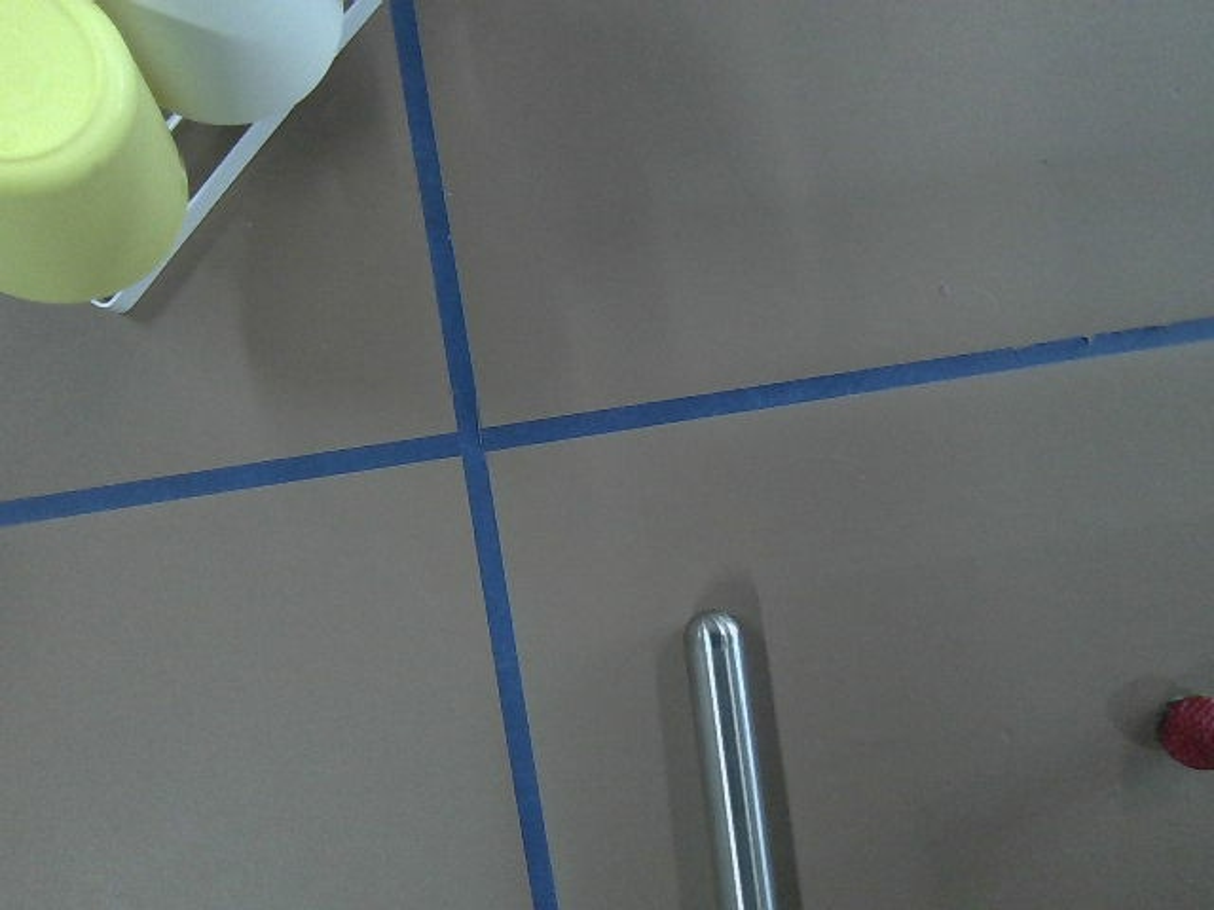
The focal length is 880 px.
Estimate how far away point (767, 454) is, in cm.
36.9
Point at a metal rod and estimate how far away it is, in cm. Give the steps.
Location: (714, 634)
Endpoints: (703, 766), (757, 759)
Size in the image = sqrt((757 - 703)^2 + (766 - 759)^2) = 54 px
Real size: about 2.2 cm
Depth = focal length * real size / size in the image = 880 * 2.2 / 54 = 35.9 cm
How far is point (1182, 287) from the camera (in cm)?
38.0
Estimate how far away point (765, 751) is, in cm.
37.1
